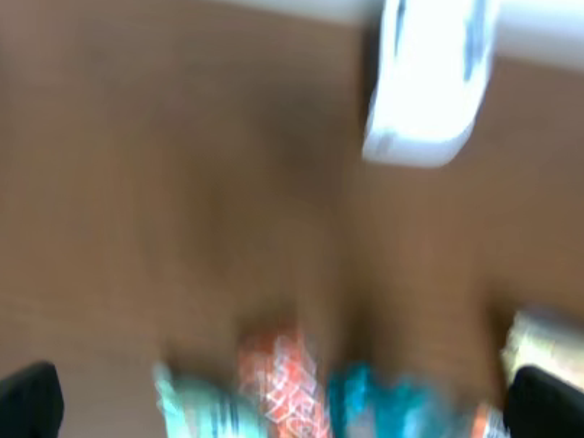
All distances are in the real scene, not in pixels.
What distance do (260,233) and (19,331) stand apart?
0.175m

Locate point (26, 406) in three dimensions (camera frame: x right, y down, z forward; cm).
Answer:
(-5.0, 3.6, 8.7)

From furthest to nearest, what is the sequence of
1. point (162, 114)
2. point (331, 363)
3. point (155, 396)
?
point (162, 114)
point (331, 363)
point (155, 396)

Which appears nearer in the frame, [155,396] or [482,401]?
[155,396]

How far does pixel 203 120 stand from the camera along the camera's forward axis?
0.366 metres

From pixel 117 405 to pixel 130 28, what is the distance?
0.286 m

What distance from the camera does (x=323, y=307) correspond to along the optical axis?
1.129 ft

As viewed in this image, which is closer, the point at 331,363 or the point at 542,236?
the point at 331,363

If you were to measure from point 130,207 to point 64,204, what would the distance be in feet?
0.151

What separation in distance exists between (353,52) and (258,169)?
14.1cm

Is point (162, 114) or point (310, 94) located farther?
point (310, 94)

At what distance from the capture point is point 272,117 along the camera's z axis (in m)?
0.378

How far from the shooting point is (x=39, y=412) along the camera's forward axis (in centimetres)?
9.1

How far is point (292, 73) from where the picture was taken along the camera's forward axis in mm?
392

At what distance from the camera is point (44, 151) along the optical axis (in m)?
0.336

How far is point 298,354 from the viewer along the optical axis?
13.02 inches

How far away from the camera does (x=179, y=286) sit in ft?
1.079

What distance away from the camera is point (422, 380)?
34.3 centimetres

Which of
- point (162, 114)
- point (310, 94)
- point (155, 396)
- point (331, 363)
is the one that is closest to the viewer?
point (155, 396)

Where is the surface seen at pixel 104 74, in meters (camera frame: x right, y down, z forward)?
(-0.146, -0.112, 0.361)

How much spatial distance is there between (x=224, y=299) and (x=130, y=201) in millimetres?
99

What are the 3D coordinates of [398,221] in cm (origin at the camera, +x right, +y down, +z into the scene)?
(8.4, 0.2, 37.4)

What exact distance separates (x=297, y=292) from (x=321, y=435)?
0.098 m
